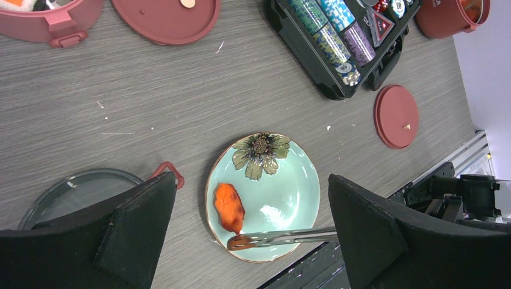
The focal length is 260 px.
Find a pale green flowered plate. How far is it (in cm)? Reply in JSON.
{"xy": [273, 180], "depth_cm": 42.5}
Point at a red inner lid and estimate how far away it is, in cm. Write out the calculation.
Position in the image: (173, 24)
Opposite edges: (126, 22), (215, 22)
Span in the image = 215 − 126 = 89 px
Actual span ≈ 11.9 cm
Distance = focal length × actual span ÷ span in the image = 260 × 11.9 ÷ 89 = 34.8 cm
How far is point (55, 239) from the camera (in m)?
0.060
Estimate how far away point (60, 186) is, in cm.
29.7
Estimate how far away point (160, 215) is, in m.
0.125
